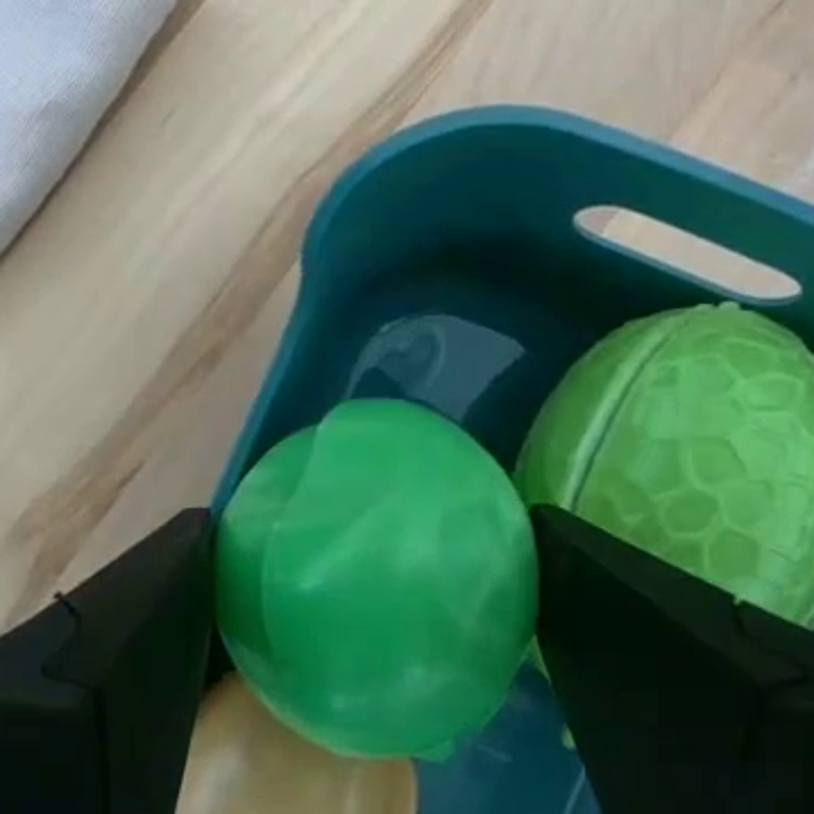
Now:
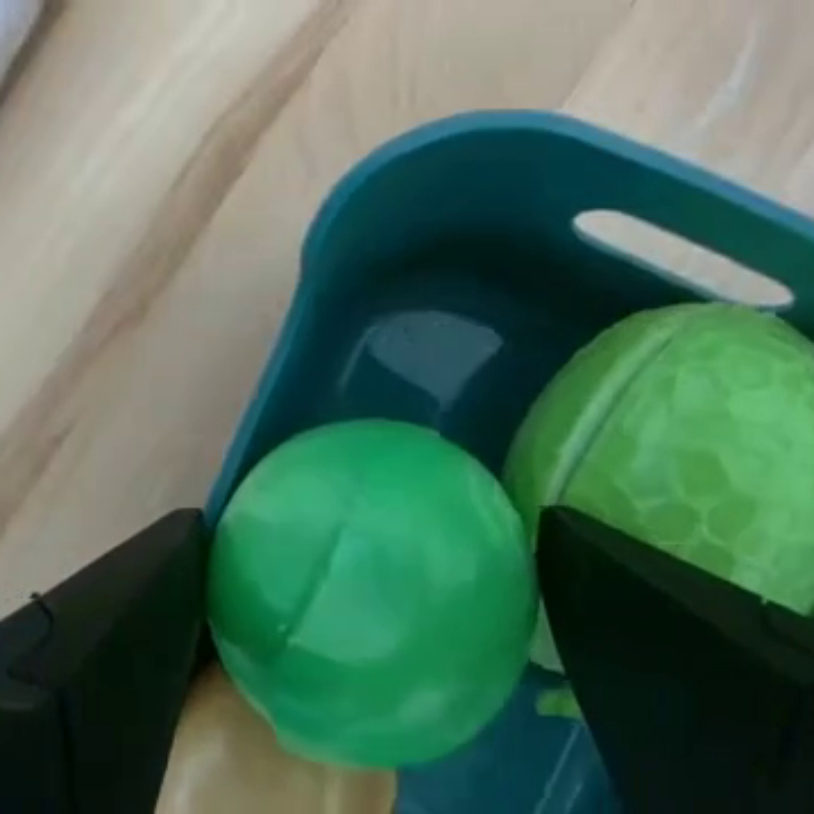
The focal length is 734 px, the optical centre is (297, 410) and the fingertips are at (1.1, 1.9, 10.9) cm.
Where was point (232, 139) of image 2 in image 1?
[310, 194]
